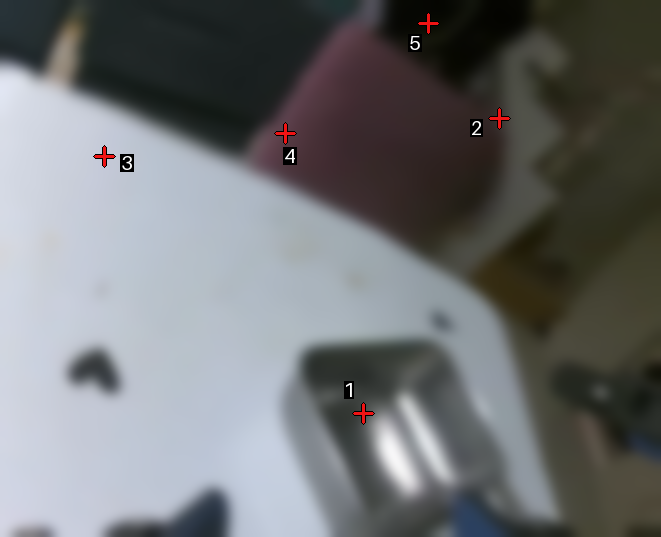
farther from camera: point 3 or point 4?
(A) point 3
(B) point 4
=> B
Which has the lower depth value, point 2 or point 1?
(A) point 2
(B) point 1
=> B
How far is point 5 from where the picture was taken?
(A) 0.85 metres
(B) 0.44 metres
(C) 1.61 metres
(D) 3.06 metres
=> C
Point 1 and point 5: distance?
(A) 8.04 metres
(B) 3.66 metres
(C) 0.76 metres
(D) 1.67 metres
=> D
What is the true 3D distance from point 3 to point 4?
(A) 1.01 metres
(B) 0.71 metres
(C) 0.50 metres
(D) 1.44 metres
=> D
